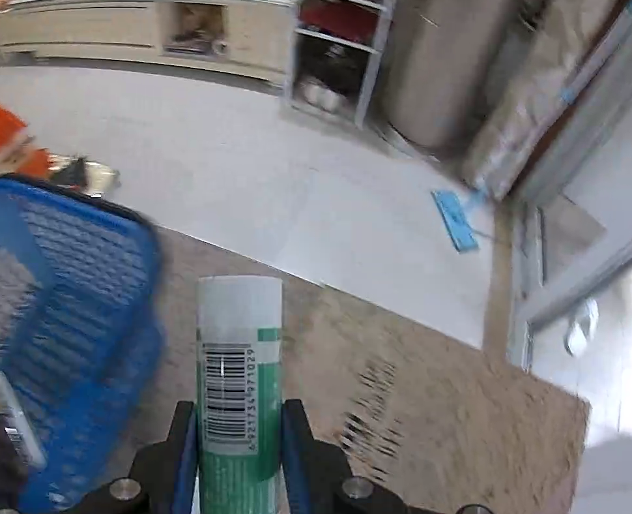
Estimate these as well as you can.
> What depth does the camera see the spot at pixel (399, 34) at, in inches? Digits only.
50.2
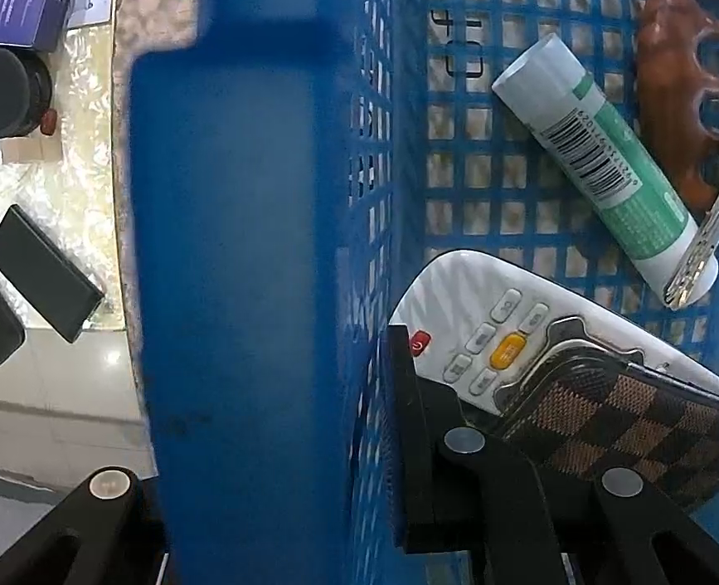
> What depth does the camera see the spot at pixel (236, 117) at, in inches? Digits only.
1.4
